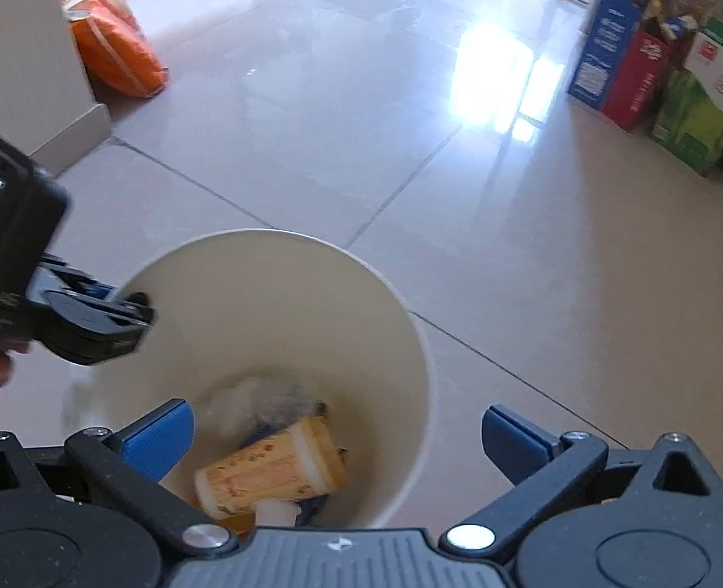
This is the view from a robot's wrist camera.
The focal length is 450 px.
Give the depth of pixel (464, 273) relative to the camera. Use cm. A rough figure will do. Its depth is about 67 cm.
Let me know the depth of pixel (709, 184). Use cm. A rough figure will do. Looks like 91 cm.
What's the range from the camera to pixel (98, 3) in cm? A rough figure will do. It's roughly 66 cm from the lens.
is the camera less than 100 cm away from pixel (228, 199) yes
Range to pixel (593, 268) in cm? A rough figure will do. 70 cm or so.
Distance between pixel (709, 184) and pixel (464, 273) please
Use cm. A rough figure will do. I'd say 86 cm.
